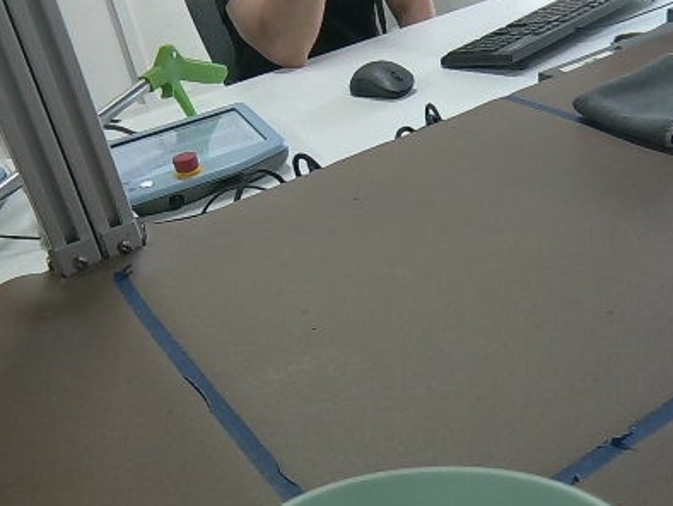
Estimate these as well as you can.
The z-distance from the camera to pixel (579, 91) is 75 cm.
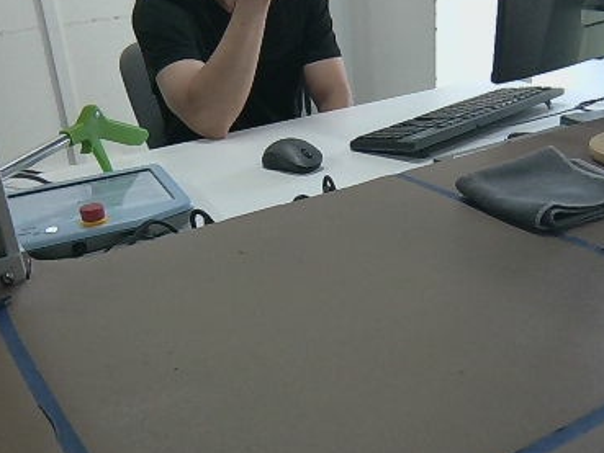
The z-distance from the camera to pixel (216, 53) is 141 cm.
